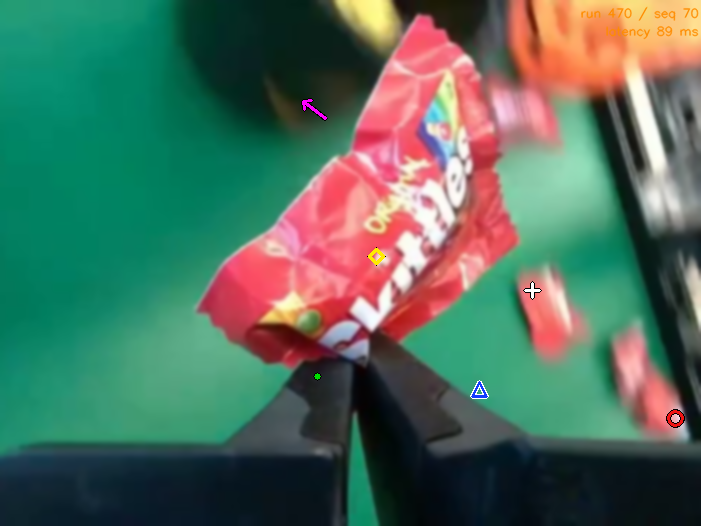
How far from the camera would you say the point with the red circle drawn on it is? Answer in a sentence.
The depth is 58.3 centimeters.
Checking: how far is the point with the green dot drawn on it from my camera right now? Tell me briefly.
Close to 7.7 centimeters.
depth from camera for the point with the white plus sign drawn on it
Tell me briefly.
Looks like 47.2 centimeters.
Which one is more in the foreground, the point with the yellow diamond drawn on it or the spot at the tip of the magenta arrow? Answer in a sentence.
It's the point with the yellow diamond drawn on it.
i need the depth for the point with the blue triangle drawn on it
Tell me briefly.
40.9 centimeters or so.
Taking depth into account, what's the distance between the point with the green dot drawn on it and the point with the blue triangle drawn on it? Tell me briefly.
Approximately 36.2 centimeters.
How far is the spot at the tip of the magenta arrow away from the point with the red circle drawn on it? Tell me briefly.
Around 59.0 centimeters.
